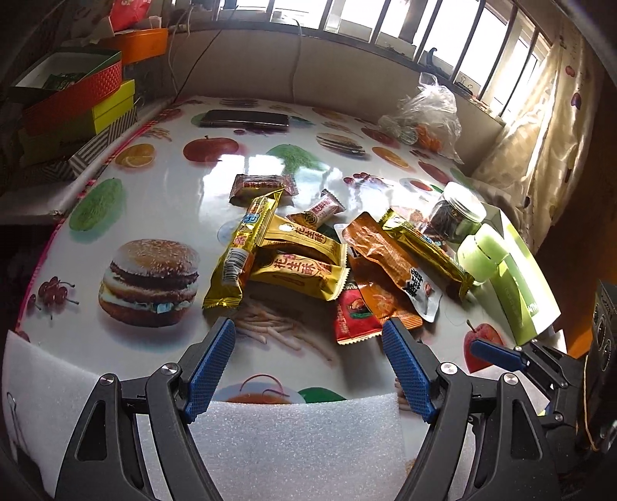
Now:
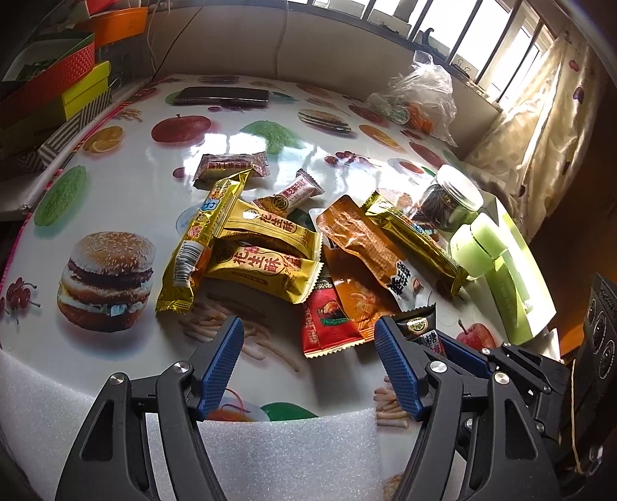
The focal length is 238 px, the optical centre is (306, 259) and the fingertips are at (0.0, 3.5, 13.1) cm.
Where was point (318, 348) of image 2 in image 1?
[348, 337]
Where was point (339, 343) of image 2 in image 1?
[366, 333]
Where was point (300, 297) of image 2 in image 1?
[332, 295]
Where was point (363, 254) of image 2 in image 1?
[381, 261]
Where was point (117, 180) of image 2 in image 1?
[154, 193]
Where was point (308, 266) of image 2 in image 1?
[337, 271]
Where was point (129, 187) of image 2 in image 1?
[167, 200]
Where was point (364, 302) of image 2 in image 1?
[384, 302]
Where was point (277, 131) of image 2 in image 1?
[299, 155]
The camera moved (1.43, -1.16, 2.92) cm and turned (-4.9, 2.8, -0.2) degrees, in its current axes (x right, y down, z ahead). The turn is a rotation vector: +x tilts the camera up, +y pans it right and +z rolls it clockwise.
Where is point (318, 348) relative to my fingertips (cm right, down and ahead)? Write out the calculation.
Match in image 1: (348, 337)
Lens distortion: small
Without the rotation = (348, 337) rotated by (4.9, -2.8, 0.2) degrees = (335, 315)
Shift in y = 315 − 348 = -33 px
Pixels from centre = 315 − 259 = 56 px
Depth = (focal length × move down − pixels from centre × move ahead) ÷ shift = (238 × (-1.16) − 56 × 2.92) ÷ (-33) = (-276.08 − 163.52) ÷ (-33) = -439.6 ÷ (-33) = 13.3 cm
Right of the camera ≈ 0.7 cm
Down from the camera ≈ 5.3 cm
From the fingertips = (right, down, depth) − fingertips = (0.7, 5.3, 13.3) − (0.0, 3.5, 13.1) = (0.7, 1.8, 0.2) cm
Between the fingers? maybe
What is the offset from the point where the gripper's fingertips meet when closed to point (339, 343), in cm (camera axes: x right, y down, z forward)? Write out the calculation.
Match in image 1: (366, 333)
Lens distortion: small
Without the rotation = (366, 333) rotated by (4.9, -2.8, 0.2) degrees = (352, 311)
Shift in y = 311 − 343 = -32 px
Pixels from centre = 311 − 259 = 52 px
Depth = (focal length × move down − pixels from centre × move ahead) ÷ shift = (238 × (-1.16) − 52 × 2.92) ÷ (-32) = (-276.08 − 151.84) ÷ (-32) = -427.92 ÷ (-32) = 13.4 cm
Right of the camera ≈ 2.0 cm
Down from the camera ≈ 5.0 cm
From the fingertips = (right, down, depth) − fingertips = (2.0, 5.0, 13.4) − (0.0, 3.5, 13.1) = (2.0, 1.5, 0.3) cm
Between the fingers? maybe
